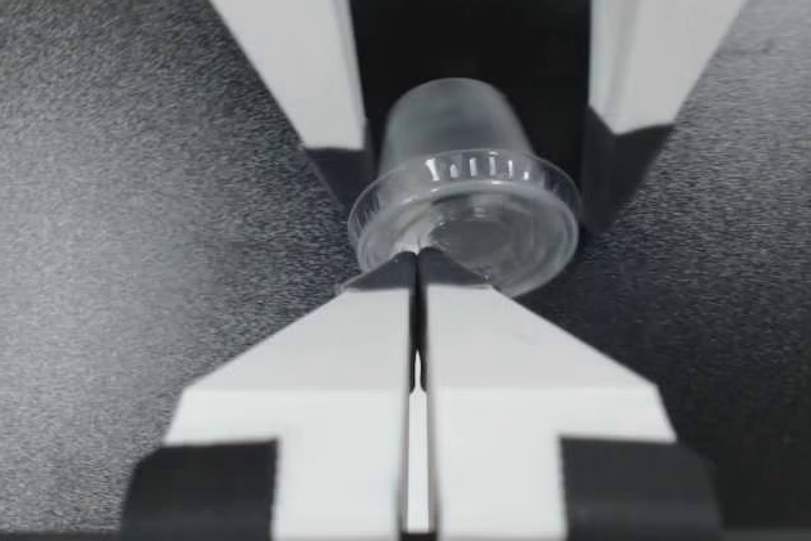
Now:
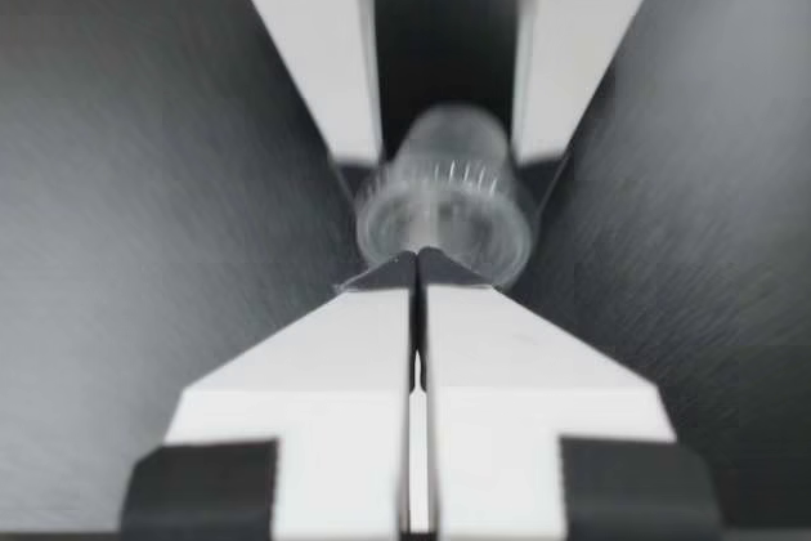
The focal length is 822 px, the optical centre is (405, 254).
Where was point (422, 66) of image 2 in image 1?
[408, 26]
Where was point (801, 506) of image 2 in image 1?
out of view
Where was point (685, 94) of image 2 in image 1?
[747, 62]
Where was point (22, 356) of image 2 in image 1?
out of view
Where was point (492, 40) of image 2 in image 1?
out of view
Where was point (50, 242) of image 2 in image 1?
out of view
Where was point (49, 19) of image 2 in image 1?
out of view
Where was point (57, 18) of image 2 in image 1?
out of view
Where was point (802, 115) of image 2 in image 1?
out of view
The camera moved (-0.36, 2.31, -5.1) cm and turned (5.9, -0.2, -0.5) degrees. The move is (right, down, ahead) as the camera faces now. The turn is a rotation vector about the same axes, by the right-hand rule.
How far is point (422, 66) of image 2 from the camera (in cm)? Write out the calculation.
Same point in image 1: (408, 26)
Lens distortion: small
With the camera's turn undone = (408, 26) rotated by (-5.9, 0.2, 0.5) degrees = (412, 115)
Disparity in y = 115 - 66 = 49 px
Pixels from centre = 115 - 254 = -139 px
Depth = (focal length * move down - pixels from centre * move ahead) / disparity = (822 * 2.31 - (-139) * (-5.1)) / 49 = (1898.82 - 708.9) / 49 = 1189.92 / 49 = 24.3 cm
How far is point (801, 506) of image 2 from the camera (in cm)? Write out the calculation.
Same point in image 1: out of view, so can't triangulate
Estimated depth ≈ 21.0 cm
